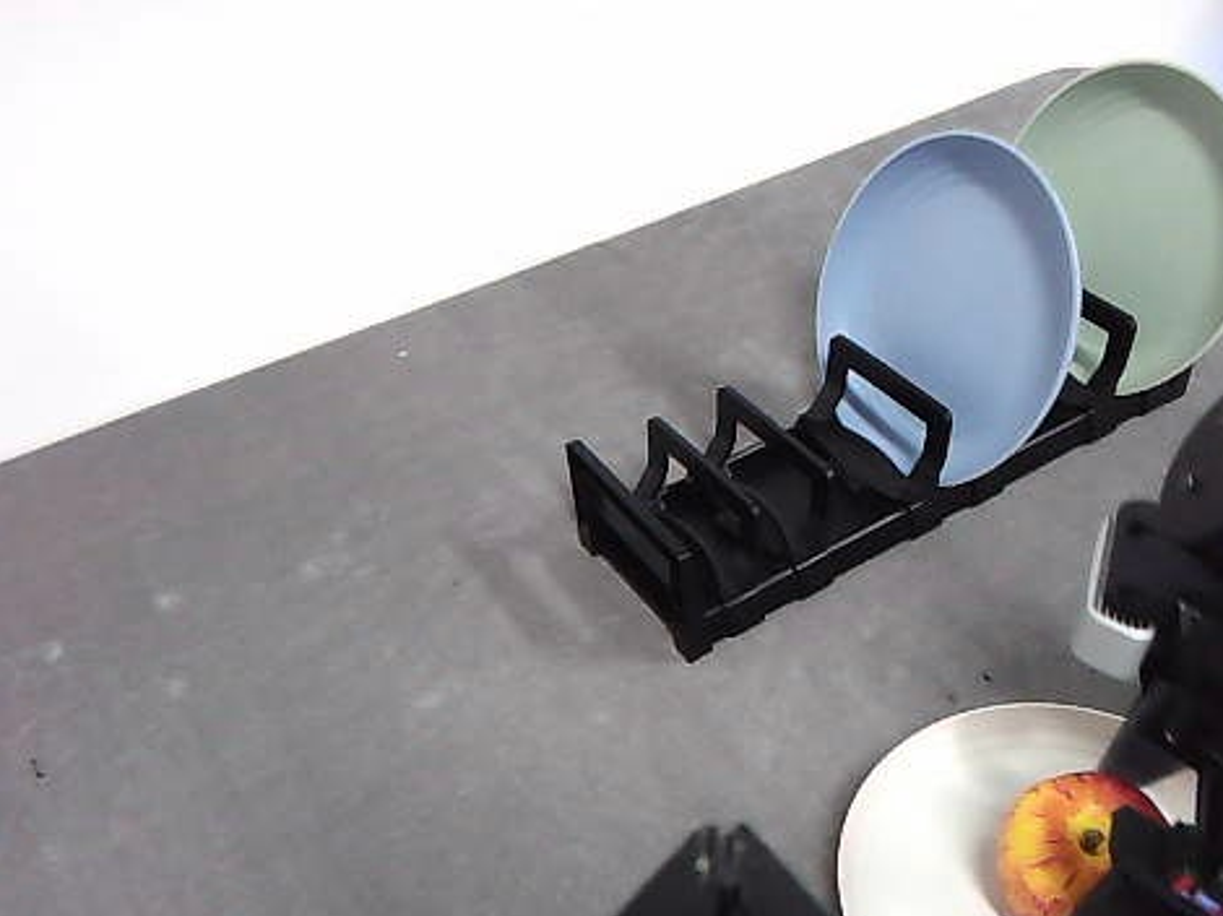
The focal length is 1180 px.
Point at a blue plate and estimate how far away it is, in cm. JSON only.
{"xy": [951, 300], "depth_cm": 69.2}
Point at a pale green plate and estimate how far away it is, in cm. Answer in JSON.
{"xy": [1172, 180], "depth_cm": 72.0}
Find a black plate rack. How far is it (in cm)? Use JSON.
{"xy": [758, 506], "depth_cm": 65.5}
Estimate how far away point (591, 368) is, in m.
0.830
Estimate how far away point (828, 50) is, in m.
0.970
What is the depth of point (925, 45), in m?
1.028
